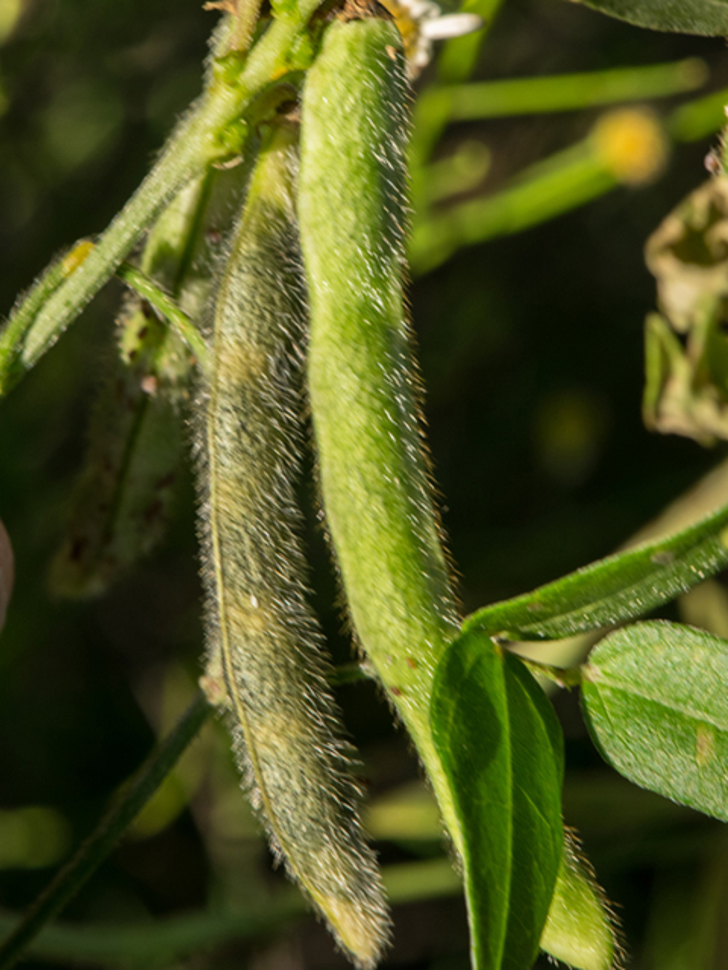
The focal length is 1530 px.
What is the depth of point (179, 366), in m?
0.124
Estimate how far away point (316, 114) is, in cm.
10.1
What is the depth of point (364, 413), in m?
0.099
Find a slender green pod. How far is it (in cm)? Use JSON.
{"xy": [375, 390], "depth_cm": 9.9}
